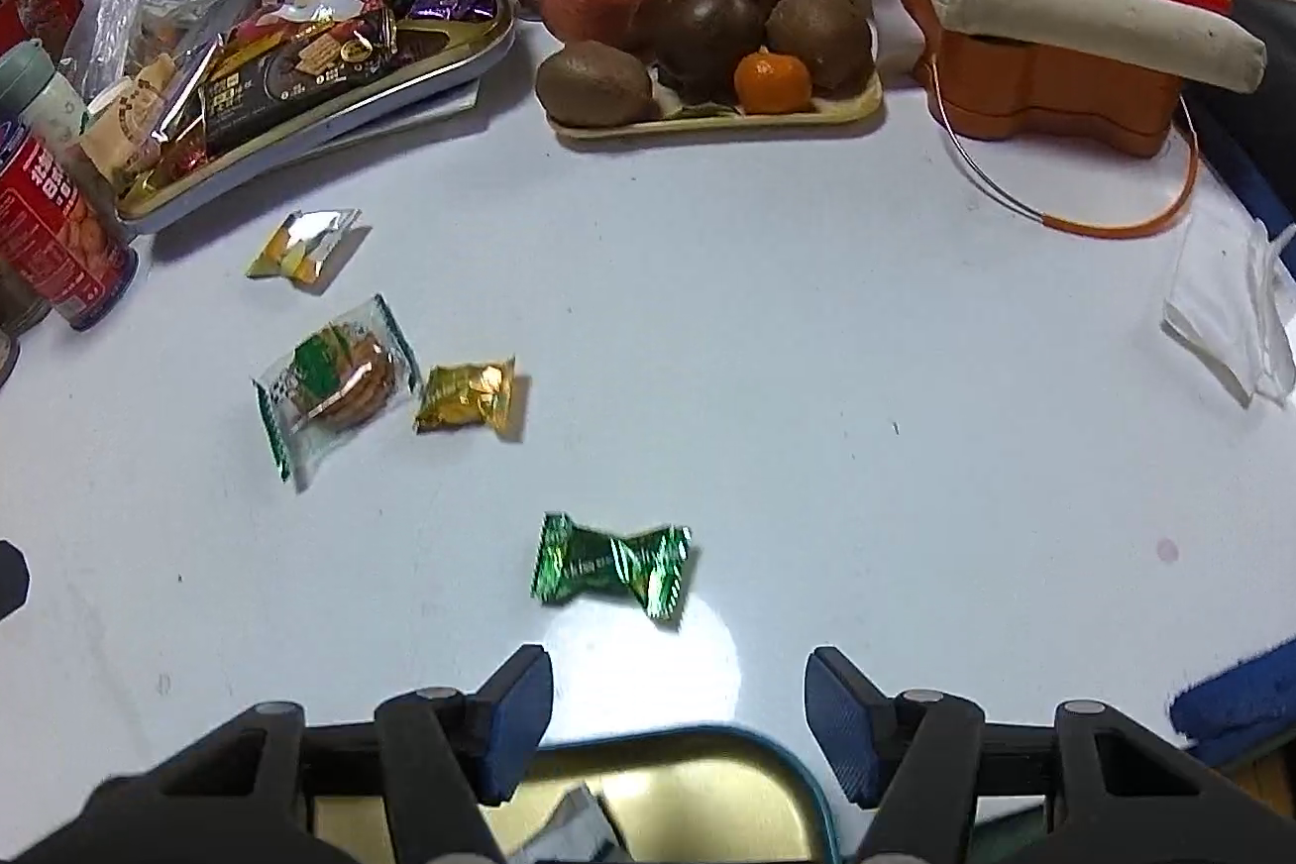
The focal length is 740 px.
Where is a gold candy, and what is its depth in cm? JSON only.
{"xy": [466, 395], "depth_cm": 29.7}
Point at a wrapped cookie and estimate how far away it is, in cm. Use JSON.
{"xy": [335, 380], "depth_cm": 30.2}
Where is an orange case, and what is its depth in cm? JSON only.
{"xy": [1053, 78], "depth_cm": 31.3}
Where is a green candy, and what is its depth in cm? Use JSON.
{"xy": [614, 566], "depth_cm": 25.9}
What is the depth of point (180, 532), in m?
0.31
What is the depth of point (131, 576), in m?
0.30
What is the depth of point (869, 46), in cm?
34.8
